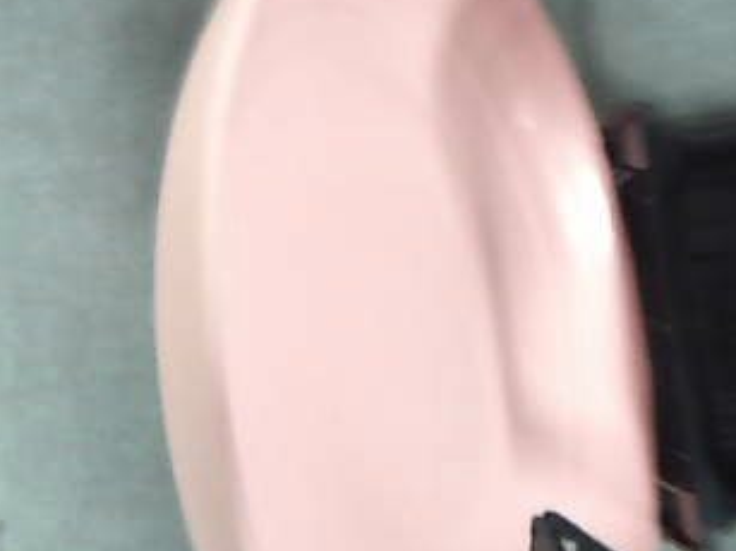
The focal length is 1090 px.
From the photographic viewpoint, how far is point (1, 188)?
33.2 centimetres

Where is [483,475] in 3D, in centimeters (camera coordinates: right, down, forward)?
(2.9, 5.1, 27.8)

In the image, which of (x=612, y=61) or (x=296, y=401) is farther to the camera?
(x=612, y=61)

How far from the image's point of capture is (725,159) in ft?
1.077

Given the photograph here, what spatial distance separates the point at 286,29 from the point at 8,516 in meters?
0.182

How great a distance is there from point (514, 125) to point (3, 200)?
158 mm

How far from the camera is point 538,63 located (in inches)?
11.48

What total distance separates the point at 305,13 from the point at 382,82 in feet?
0.118

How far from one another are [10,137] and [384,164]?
13.6 centimetres

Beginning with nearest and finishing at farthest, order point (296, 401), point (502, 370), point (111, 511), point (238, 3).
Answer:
1. point (238, 3)
2. point (296, 401)
3. point (502, 370)
4. point (111, 511)

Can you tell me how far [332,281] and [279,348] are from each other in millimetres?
26

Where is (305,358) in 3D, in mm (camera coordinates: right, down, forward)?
(-13, 18, 231)

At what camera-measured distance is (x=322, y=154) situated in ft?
0.796

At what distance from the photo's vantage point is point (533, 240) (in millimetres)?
298

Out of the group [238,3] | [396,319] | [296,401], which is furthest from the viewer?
[396,319]

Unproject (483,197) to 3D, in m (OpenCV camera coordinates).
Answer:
(0.030, -0.020, 0.290)

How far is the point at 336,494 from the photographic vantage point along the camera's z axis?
0.233 metres

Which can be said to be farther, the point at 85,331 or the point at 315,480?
the point at 85,331

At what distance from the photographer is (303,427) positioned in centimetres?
22.8

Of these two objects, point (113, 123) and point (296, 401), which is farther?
point (113, 123)

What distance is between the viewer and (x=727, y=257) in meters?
0.332

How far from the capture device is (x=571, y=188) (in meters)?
0.299

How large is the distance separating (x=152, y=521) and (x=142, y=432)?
0.027 metres
